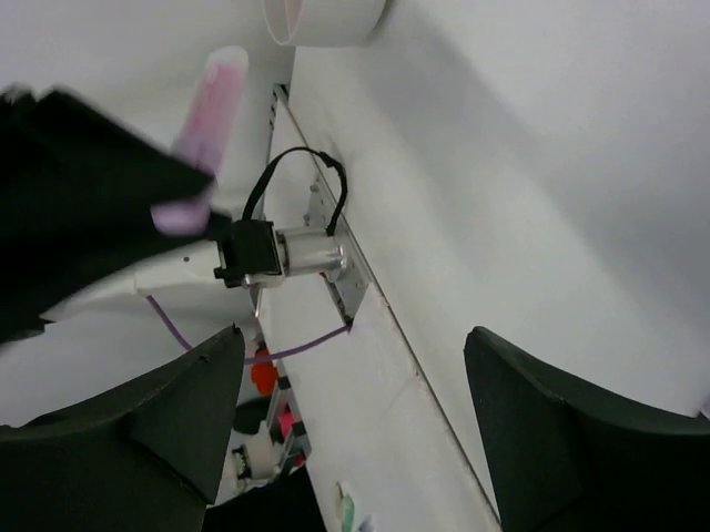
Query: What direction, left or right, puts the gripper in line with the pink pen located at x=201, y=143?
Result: Left.
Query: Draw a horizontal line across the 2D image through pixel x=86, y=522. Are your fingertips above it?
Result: Yes.
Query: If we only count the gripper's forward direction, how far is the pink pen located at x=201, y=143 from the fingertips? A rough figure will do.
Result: 10 cm.
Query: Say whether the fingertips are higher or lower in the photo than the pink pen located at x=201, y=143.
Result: Lower.
